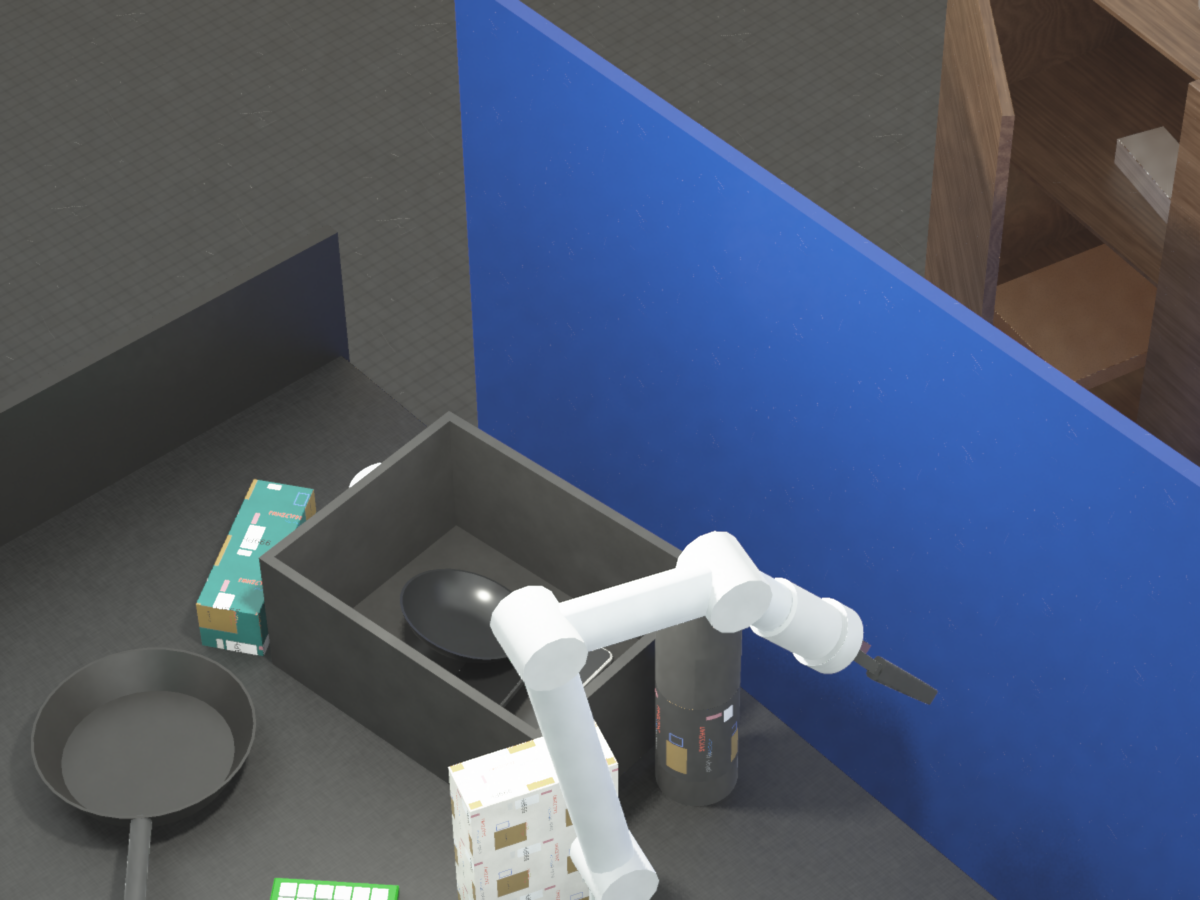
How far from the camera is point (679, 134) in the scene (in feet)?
10.80

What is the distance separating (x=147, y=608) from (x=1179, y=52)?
1.31 metres

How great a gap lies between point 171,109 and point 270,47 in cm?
24.2

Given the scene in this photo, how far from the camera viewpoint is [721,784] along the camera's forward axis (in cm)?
317.6

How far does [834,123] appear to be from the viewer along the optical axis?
5.27m

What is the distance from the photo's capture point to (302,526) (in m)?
3.26

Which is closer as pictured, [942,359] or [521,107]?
[942,359]

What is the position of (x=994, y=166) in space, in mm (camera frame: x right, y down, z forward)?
(436, -313, 3323)

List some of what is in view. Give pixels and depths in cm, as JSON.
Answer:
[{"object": "box", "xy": [238, 567], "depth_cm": 335.3}, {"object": "bowl", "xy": [454, 613], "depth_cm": 334.8}]

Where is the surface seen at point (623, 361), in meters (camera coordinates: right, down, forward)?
(0.028, -0.107, 3.623)

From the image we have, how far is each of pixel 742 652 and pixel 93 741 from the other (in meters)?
0.87

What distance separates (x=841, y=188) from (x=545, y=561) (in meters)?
1.89

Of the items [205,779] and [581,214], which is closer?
[205,779]

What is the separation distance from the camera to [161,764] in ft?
10.61

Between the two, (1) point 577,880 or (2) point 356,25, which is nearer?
(1) point 577,880

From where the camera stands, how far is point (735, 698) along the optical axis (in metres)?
3.10

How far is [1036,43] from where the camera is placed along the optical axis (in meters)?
3.79

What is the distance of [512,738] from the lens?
3.06 meters
